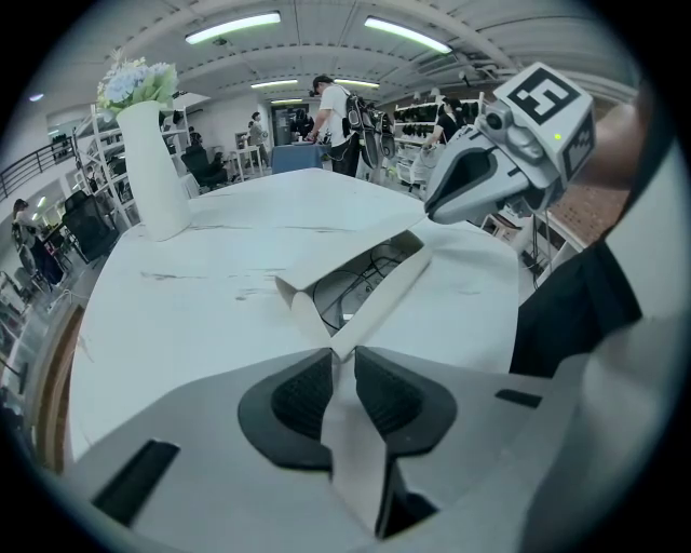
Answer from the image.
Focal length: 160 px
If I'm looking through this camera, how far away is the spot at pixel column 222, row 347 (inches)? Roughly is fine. 4
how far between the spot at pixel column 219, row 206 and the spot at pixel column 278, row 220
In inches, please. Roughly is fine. 7
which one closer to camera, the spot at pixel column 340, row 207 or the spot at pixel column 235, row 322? spot at pixel column 235, row 322
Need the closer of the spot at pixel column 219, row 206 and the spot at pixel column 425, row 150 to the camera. spot at pixel column 219, row 206
